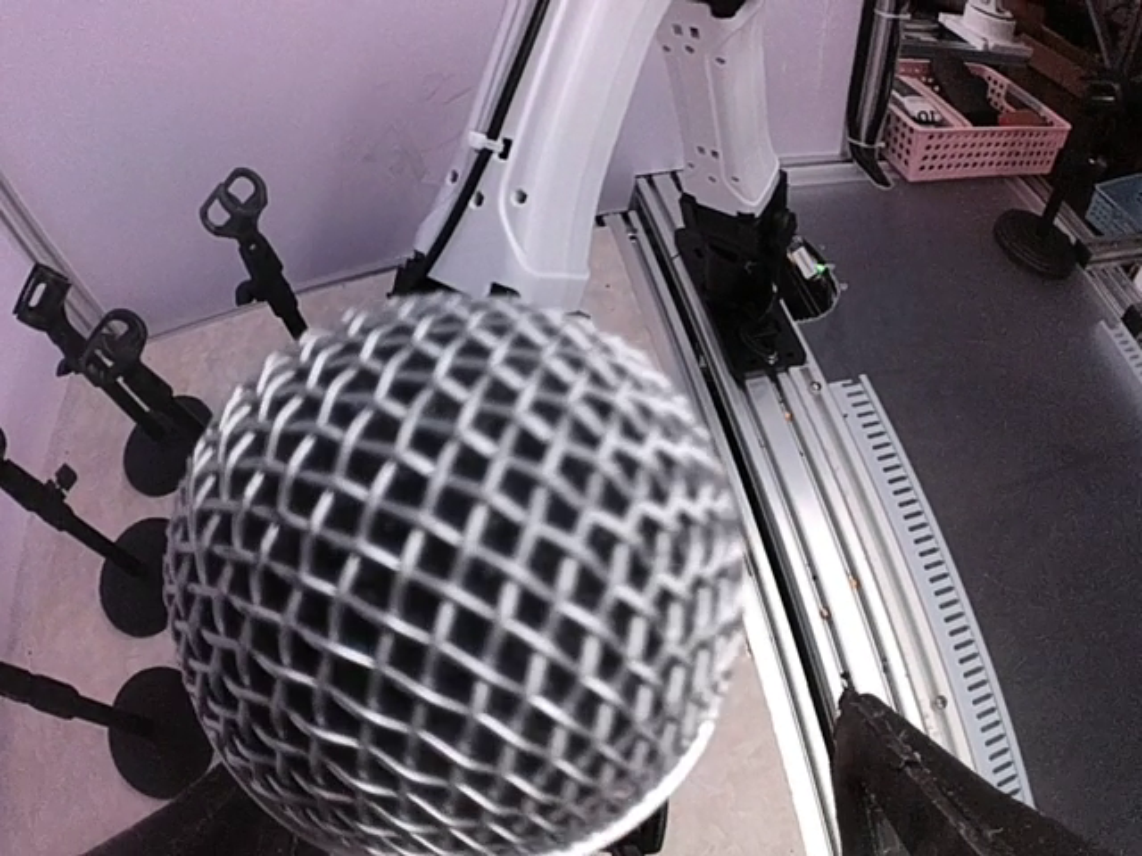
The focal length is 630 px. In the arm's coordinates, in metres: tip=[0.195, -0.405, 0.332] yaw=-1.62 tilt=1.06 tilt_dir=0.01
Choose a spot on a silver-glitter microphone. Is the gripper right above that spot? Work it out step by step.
Silver-glitter microphone: pixel (454, 562)
Spot straight below the gripper: (580, 741)
Offset right in the picture ≈ -0.003 m
Offset up in the picture ≈ 0.008 m
Picture right, in the arm's axes = (cos(yaw), sin(yaw)) = (cos(-1.62), sin(-1.62)) = (-0.049, -0.999)
Picture up, in the arm's axes = (-sin(yaw), cos(yaw)) = (0.999, -0.049)
Move = offset right × picture right + offset up × picture up = -0.003 × (-0.049, -0.999) + 0.008 × (0.999, -0.049) = (0.008, 0.003) m
Goal = tip + move = (0.195, -0.405) + (0.008, 0.003) = (0.203, -0.402) m
Length of the move = √(0.008² + 0.003²) = 0.009 m
Lined up (within 0.02 m)? 0.009 < 0.02, so yes
